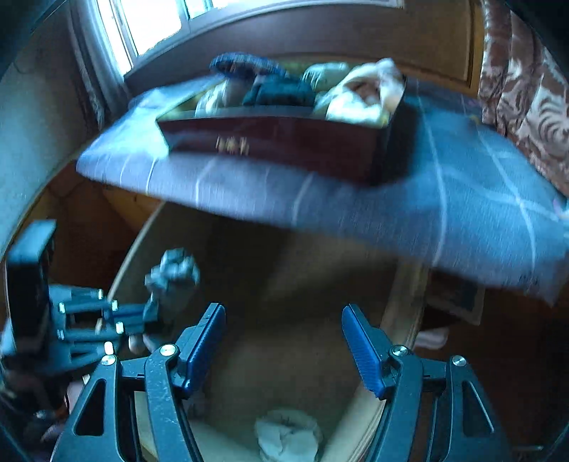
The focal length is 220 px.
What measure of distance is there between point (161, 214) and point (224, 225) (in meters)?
0.150

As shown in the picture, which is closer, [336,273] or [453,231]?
[453,231]

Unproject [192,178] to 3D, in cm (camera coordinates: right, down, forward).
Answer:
(-9.2, -7.0, 20.4)

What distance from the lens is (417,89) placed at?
0.279 m

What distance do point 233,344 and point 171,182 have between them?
253mm

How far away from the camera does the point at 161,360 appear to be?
0.064 metres

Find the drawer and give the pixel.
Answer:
(406,320)

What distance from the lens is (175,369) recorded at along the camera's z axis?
0.066 meters

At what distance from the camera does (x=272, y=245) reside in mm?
384

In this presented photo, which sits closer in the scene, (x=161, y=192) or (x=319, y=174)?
(x=319, y=174)

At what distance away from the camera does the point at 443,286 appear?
0.396 m

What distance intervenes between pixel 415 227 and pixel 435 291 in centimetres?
39.0

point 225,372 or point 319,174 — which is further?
point 225,372

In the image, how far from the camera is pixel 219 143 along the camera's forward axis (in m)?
0.184

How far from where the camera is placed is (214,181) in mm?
191

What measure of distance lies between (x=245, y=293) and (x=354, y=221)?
0.834 feet

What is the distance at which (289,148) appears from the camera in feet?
0.506

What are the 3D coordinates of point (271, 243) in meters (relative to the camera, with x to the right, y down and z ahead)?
(-0.019, -0.005, 0.388)
